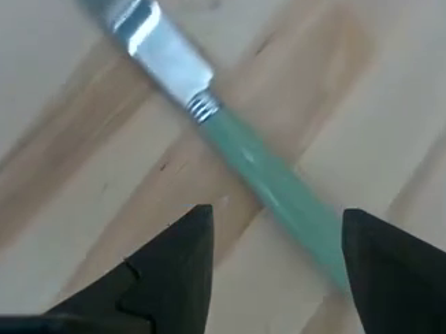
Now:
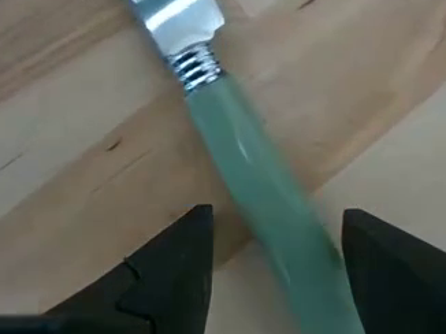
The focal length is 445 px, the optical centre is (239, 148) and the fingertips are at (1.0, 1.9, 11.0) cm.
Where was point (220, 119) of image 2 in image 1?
[226, 133]
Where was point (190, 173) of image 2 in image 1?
[214, 172]
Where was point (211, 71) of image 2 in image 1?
[213, 106]
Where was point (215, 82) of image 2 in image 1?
[217, 113]
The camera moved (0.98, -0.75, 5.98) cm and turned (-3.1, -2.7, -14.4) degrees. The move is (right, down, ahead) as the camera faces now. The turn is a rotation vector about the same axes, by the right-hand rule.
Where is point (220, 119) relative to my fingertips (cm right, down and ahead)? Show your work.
In image 1: (226, 133)
Lens distortion: small
With the camera's turn undone = (226, 133) rotated by (3.1, 2.7, 14.4) degrees = (254, 109)
Disparity in x = 254 − 220 = 34 px
Pixels from centre = 254 − 239 = 15 px
Depth = (focal length × move right − pixels from centre × move ahead) / disparity = (445 × 0.98 − 15 × 5.98) / 34 = (436.1 − 89.7) / 34 = 346.4 / 34 = 10.2 cm
Right of the camera = (x − centre x) × depth / focal length = (220 − 239) × 10.2 / 445 = -0.4 cm
Down from the camera = (y − centre y) × depth / focal length = (119 − 148) × 10.2 / 445 = -0.7 cm
Offset = (right, down, depth) − fingertips = (-0.4, -0.7, 10.2) − (1.0, 1.9, 11.0) = (-1.4, -2.6, -0.8) cm
Would closing now pinch that exact spot? no
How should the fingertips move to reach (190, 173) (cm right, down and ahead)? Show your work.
In image 1: (214, 172)
Lens distortion: small
With the camera's turn undone = (214, 172) rotated by (3.1, 2.7, 14.4) degrees = (233, 144)
Disparity in x = 233 − 190 = 43 px
Pixels from centre = 233 − 239 = -6 px
Depth = (focal length × move right − pixels from centre × move ahead) / disparity = (445 × 0.98 − (-6) × 5.98) / 43 = (436.1 − (-35.88)) / 43 = 471.98 / 43 = 11.0 cm
Right of the camera = (x − centre x) × depth / focal length = (190 − 239) × 11.0 / 445 = -1.2 cm
Down from the camera = (y − centre y) × depth / focal length = (173 − 148) × 11.0 / 445 = 0.6 cm
Offset = (right, down, depth) − fingertips = (-1.2, 0.6, 11.0) − (1.0, 1.9, 11.0) = (-2.2, -1.3, 0.0) cm
Would closing now pinch that exact spot? maybe
